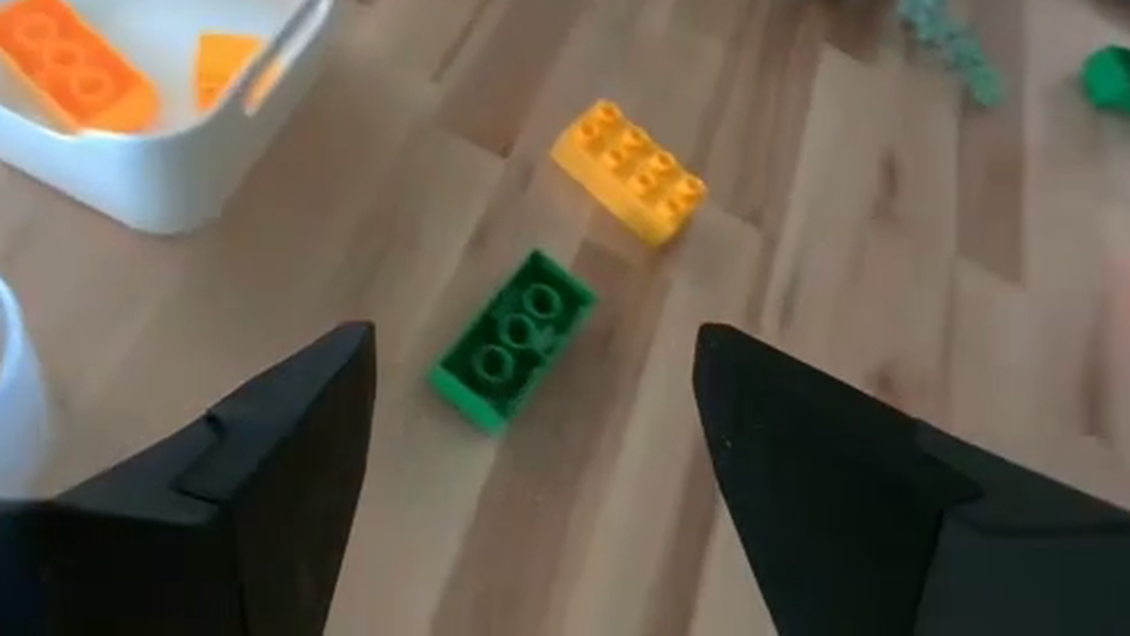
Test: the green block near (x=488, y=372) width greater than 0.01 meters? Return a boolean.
true
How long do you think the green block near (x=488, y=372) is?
0.067 meters
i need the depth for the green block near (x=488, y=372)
0.268 meters
